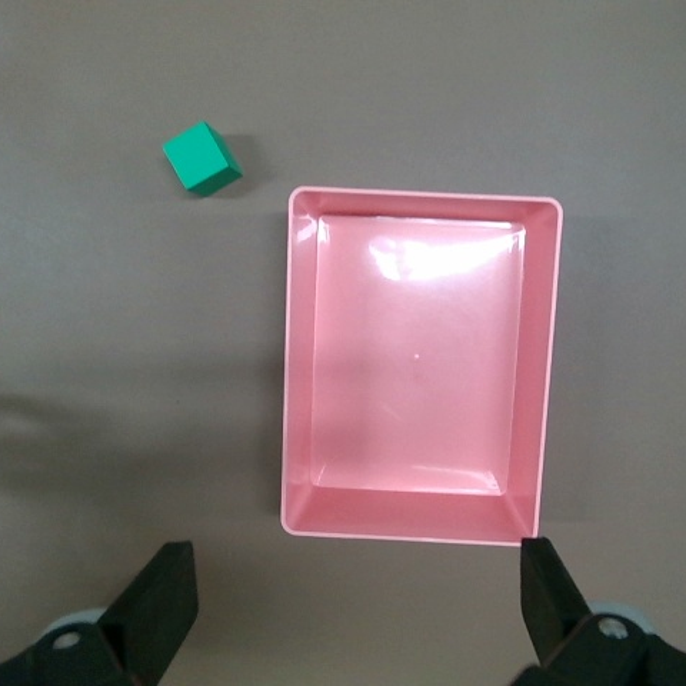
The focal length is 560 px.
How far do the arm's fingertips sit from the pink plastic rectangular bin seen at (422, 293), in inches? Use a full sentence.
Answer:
The Euclidean distance from the gripper fingertips to the pink plastic rectangular bin seen at (422, 293) is 17.5 in.
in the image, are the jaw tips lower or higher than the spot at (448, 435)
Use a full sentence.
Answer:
The jaw tips are lower in the image.
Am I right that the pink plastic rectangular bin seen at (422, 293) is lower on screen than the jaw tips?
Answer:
No.
